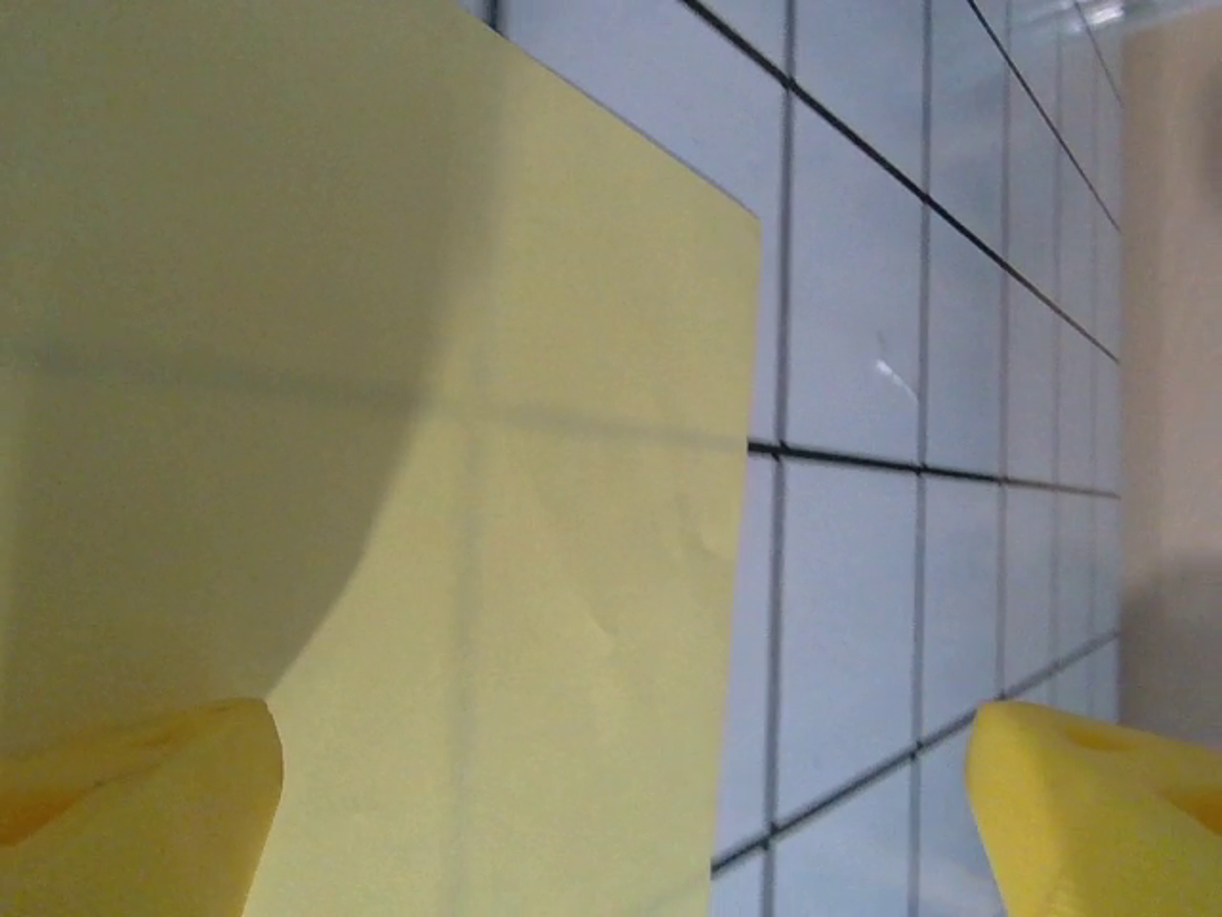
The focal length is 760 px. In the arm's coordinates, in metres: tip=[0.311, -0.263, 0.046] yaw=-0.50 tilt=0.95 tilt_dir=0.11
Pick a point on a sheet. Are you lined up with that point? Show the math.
Sheet: at (422, 480)
Spot straight below the gripper: (429, 681)
Gap right in the picture: about -0.002 m
Gap up in the picture: about 0.032 m
Picture right, in the arm's axes = (cos(yaw), sin(yaw)) = (cos(-0.50), sin(-0.50)) = (0.878, -0.479)
Picture up, in the arm's axes = (-sin(yaw), cos(yaw)) = (0.479, 0.878)
Move = gap right * picture right + gap up * picture up = -0.002 * (0.878, -0.479) + 0.032 * (0.479, 0.878) = (0.014, 0.029) m
New position = tip + move = (0.311, -0.263) + (0.014, 0.029) = (0.325, -0.234) m
Distance to move = sqrt(0.014^2 + 0.029^2) = 0.032 m
Lined up (within 0.02 m)? 0.032 >= 0.02, so no
